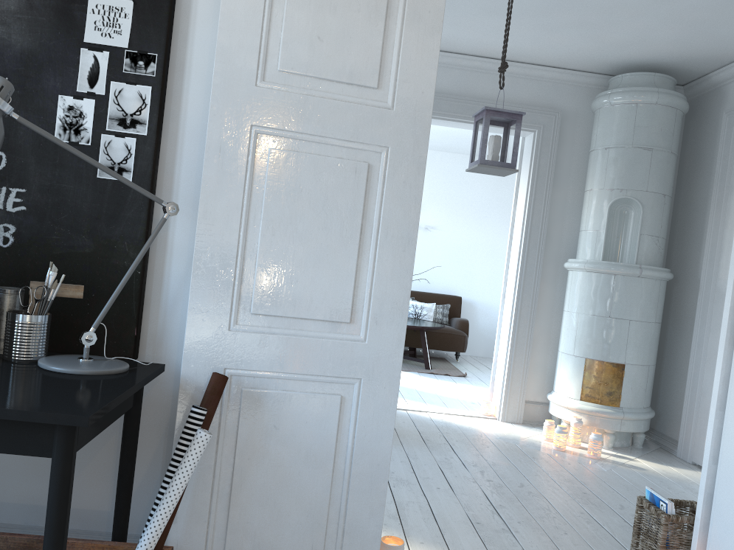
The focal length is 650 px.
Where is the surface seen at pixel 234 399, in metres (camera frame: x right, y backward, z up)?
(-0.39, -1.94, -0.37)

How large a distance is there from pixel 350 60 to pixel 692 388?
3.86 metres

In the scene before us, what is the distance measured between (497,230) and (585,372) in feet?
15.4

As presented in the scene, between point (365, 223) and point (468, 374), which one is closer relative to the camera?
point (365, 223)

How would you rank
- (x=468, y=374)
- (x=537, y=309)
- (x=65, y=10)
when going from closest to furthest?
(x=65, y=10)
(x=537, y=309)
(x=468, y=374)

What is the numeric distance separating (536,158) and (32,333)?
13.9 feet

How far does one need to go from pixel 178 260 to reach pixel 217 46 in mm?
656

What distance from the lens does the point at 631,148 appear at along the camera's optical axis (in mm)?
4724

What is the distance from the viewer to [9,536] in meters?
1.75

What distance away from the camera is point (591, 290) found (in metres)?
4.77

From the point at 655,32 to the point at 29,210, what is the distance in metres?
3.90

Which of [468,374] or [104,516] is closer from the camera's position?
[104,516]

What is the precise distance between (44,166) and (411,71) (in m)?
1.14

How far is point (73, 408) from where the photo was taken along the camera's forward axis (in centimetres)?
134

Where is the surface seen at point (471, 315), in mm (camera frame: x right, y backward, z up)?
(1483, -9262, -581)

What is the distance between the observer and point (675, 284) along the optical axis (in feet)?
16.9

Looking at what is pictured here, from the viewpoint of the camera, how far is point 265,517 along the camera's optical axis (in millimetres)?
1971

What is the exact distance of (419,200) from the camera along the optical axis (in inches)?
80.2

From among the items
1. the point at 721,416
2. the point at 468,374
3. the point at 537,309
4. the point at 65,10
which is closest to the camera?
the point at 65,10

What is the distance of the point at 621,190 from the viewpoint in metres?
4.74

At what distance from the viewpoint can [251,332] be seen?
1938 mm

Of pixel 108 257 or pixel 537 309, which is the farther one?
pixel 537 309

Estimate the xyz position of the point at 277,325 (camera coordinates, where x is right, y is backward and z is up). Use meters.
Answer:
(-0.27, -1.96, -0.15)
